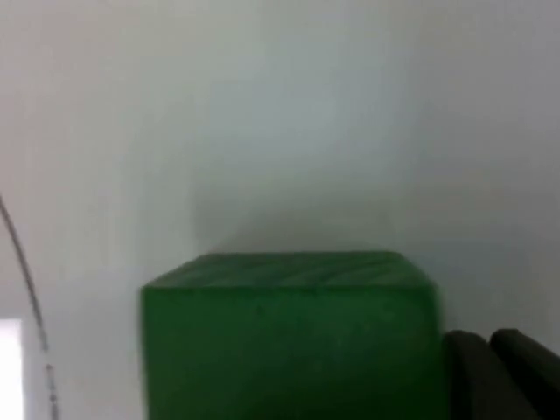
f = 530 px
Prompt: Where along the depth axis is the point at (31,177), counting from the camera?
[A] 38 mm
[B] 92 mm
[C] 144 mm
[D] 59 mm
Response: C

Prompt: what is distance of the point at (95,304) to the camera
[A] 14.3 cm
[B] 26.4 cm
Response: A

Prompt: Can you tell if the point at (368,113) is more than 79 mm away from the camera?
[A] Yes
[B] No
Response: A

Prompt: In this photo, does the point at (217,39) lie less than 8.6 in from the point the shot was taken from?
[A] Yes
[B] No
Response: A

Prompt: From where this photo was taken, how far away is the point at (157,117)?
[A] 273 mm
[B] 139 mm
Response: B

